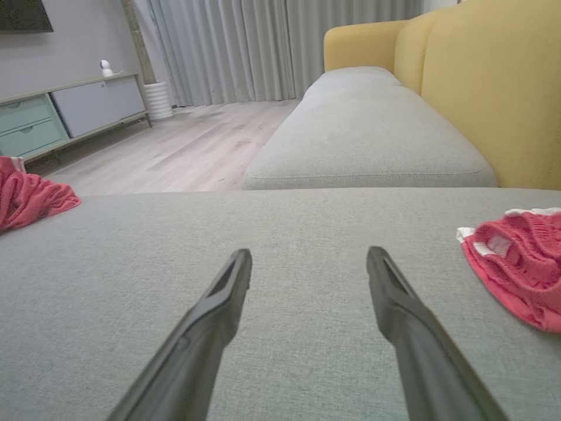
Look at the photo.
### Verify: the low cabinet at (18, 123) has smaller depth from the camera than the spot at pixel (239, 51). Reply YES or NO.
YES

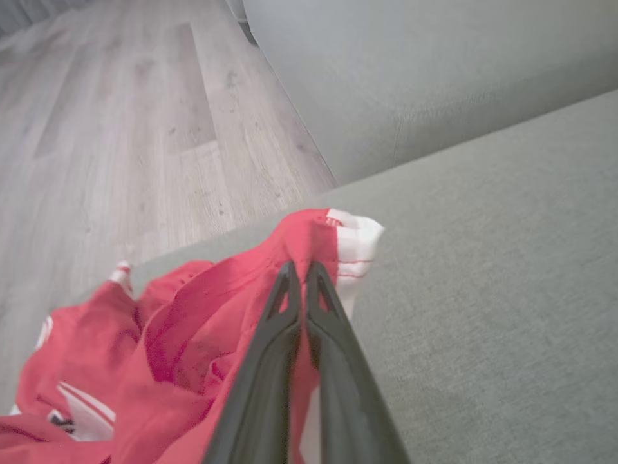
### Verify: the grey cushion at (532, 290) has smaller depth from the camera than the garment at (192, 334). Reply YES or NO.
NO

